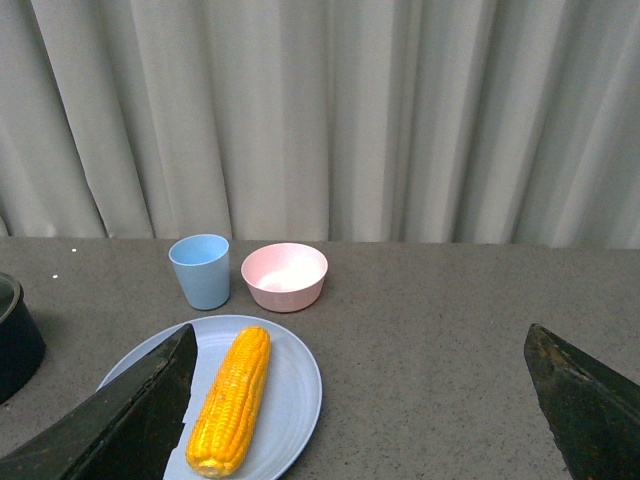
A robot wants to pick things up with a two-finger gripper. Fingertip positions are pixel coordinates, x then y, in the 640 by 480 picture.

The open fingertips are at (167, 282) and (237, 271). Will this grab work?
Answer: Yes

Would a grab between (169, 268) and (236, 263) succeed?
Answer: Yes

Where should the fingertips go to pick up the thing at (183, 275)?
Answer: [[168, 273], [236, 260]]

